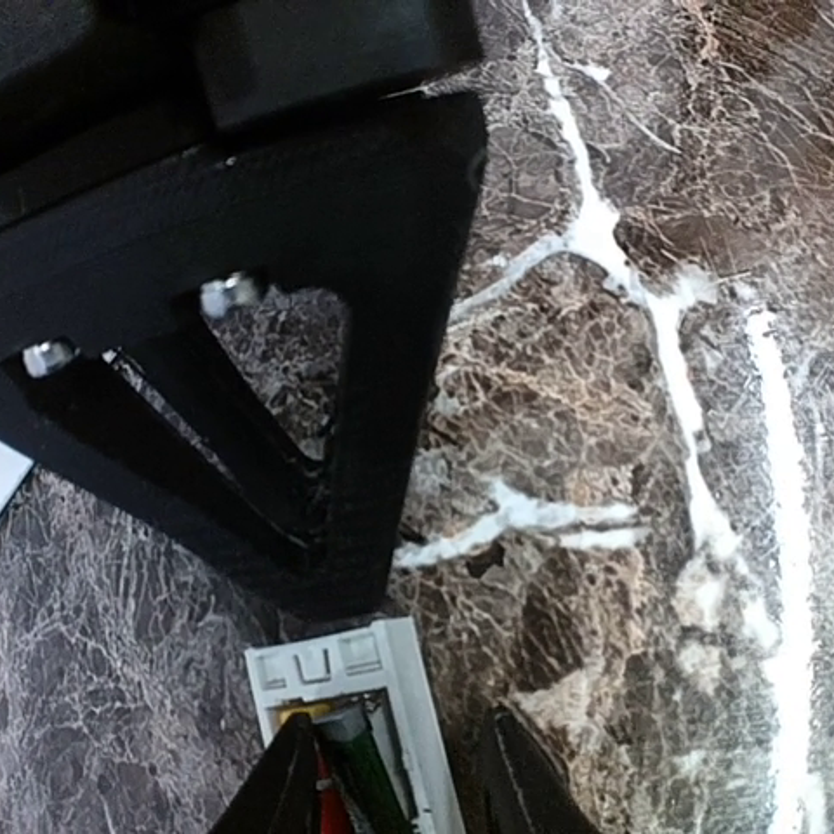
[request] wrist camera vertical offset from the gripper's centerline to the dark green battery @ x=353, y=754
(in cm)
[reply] Down by 0.4 cm.
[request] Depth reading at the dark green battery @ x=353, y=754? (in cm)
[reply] 9.2 cm.
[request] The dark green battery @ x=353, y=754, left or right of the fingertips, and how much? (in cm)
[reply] Left by 0.8 cm.
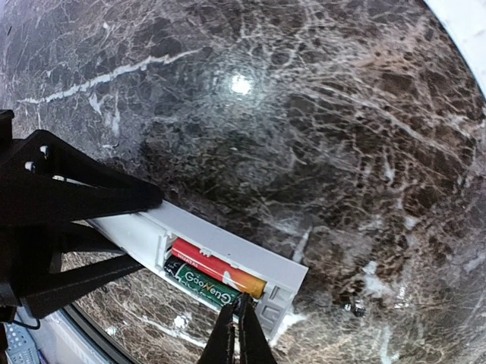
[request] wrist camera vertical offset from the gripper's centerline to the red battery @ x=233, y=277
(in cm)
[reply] Up by 1.3 cm.
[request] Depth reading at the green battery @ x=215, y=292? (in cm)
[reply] 9.8 cm.
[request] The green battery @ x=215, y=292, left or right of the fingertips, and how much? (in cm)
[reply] Left by 0.9 cm.
